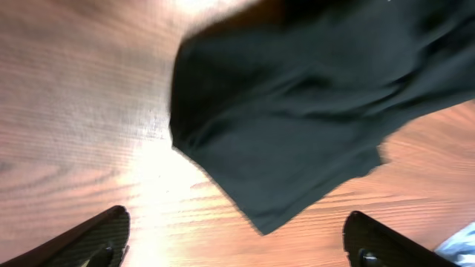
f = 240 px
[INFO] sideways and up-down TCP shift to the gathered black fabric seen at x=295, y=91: right: 4.4 cm, up: 2.1 cm
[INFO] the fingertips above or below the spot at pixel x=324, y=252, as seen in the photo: above
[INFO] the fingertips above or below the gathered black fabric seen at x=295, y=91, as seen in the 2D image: below
